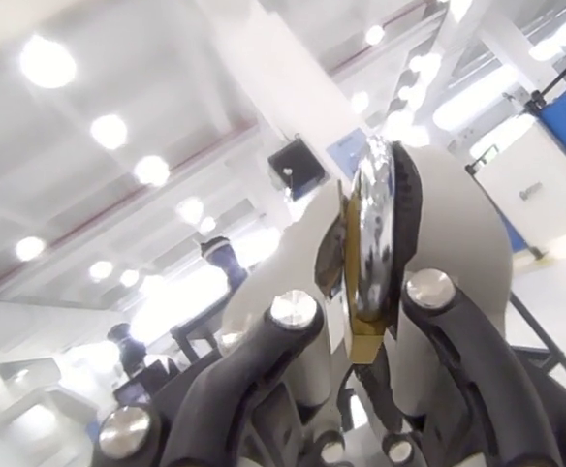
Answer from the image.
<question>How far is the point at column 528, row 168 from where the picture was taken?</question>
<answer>Approx. 3.80 meters.</answer>
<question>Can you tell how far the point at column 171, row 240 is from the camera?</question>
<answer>Approx. 6.72 meters.</answer>
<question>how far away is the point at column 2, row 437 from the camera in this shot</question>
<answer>Approx. 5.64 meters.</answer>
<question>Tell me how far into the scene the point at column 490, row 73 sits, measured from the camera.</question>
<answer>Approx. 5.69 meters.</answer>
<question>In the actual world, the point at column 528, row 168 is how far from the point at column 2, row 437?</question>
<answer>Approx. 6.08 meters.</answer>
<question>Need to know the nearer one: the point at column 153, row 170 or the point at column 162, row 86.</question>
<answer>The point at column 162, row 86.</answer>
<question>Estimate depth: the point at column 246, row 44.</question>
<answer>Approx. 3.18 meters.</answer>
